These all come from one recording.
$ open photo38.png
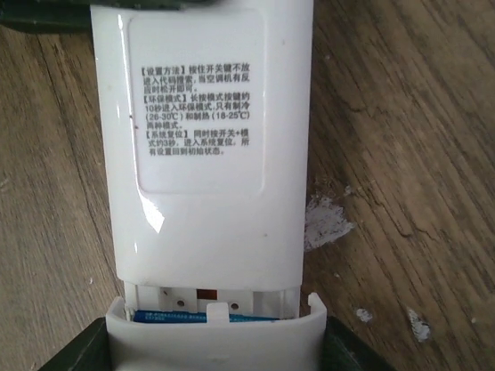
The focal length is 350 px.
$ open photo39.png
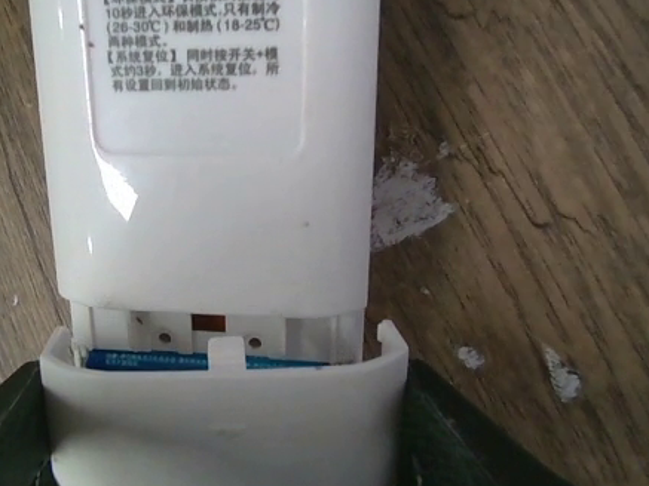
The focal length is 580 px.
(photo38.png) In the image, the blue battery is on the left.
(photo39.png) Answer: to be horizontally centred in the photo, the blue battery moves right.
